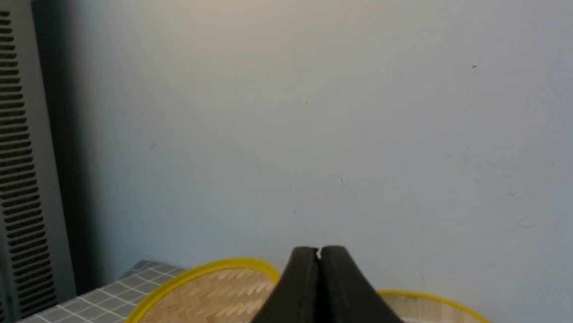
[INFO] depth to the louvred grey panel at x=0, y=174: 94.9 centimetres.
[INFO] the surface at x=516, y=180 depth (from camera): 55.8 centimetres.
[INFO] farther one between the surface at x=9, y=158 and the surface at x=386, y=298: The surface at x=9, y=158.
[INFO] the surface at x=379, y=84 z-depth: 63.7 centimetres.
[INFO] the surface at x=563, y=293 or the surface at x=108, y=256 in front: The surface at x=563, y=293.
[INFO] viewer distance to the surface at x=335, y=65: 67.2 centimetres.
